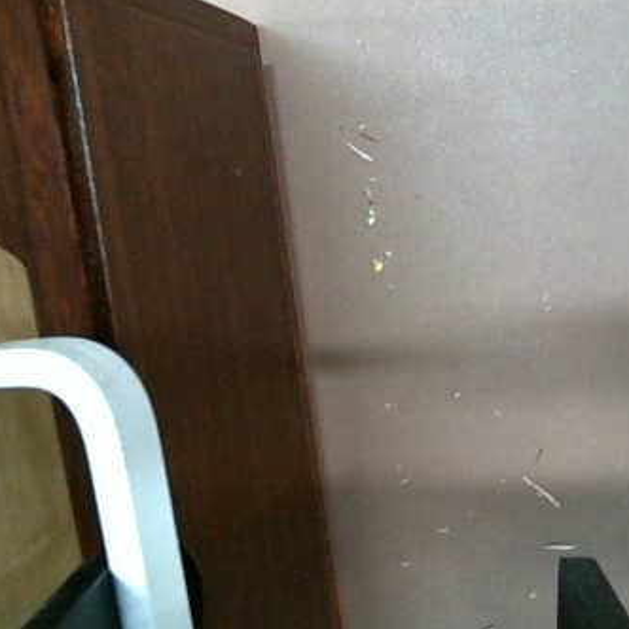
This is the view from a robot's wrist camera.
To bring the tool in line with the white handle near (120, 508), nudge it left.
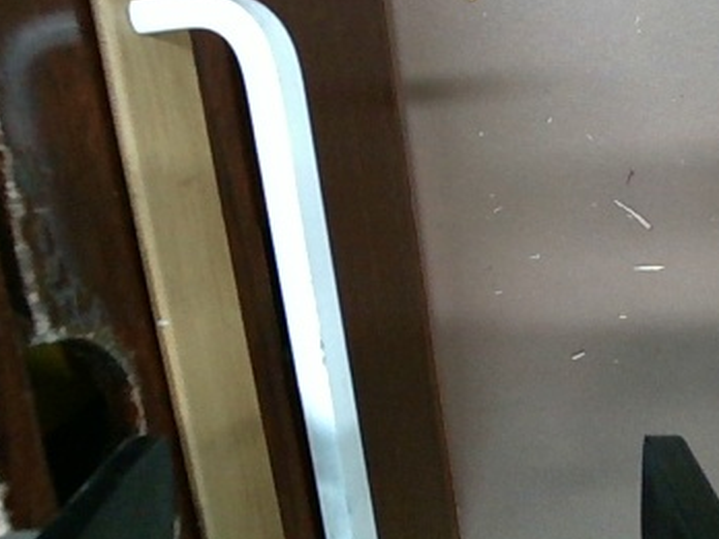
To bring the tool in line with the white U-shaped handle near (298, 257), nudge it left.
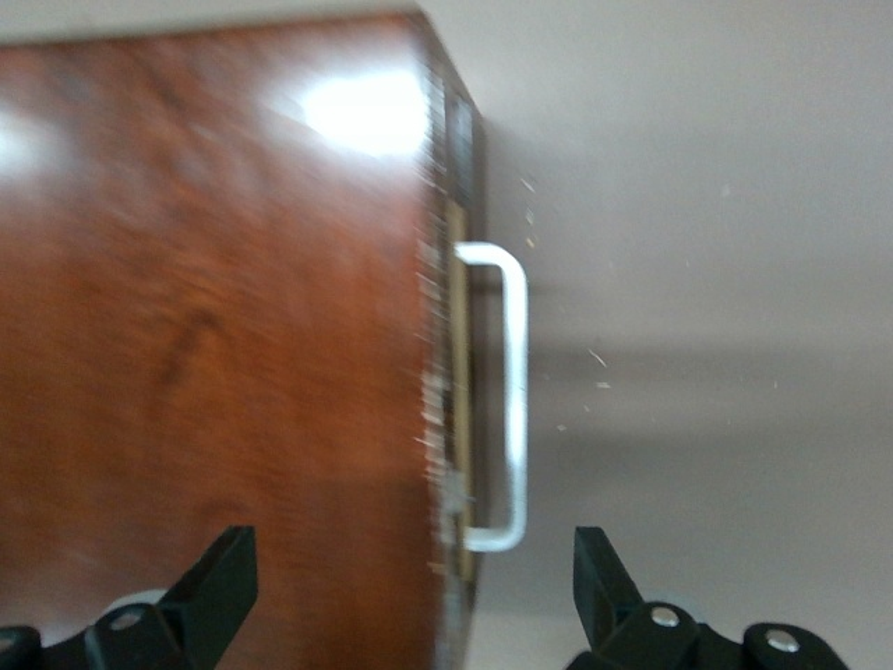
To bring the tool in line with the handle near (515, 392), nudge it right.
